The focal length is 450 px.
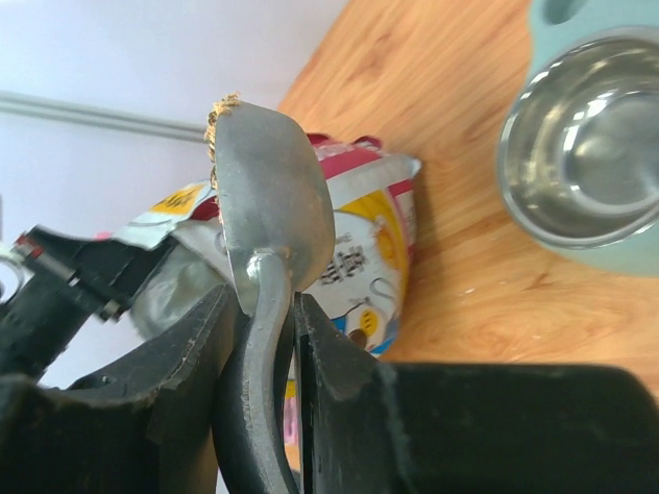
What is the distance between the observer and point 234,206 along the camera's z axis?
15.0 centimetres

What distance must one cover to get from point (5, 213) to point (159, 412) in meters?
0.915

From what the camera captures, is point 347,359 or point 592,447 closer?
point 592,447

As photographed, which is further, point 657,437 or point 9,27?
point 9,27

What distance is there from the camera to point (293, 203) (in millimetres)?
159

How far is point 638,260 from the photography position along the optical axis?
28.6cm

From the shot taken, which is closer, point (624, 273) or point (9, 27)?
point (624, 273)

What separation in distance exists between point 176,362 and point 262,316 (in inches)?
1.61

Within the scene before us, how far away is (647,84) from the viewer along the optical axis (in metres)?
0.295

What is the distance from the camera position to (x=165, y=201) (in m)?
0.401

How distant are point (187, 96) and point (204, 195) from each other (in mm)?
602

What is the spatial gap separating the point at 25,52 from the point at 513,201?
0.821 m

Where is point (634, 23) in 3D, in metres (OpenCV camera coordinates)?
(0.173, -0.128, 0.274)

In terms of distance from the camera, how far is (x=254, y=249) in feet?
0.489

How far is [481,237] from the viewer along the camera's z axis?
0.434 meters

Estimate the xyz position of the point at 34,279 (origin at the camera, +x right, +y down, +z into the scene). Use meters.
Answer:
(-0.231, 0.026, 0.326)

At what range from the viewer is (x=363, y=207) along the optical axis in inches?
15.47

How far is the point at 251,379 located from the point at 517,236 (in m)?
0.346

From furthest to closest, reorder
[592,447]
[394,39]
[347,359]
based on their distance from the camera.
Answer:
[394,39]
[347,359]
[592,447]

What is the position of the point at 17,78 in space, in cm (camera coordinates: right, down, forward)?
(-58.6, -31.7, 77.2)

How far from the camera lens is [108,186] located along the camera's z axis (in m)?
0.870

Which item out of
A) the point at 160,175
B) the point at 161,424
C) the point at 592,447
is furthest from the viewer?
the point at 160,175

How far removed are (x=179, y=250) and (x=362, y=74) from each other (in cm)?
41.0
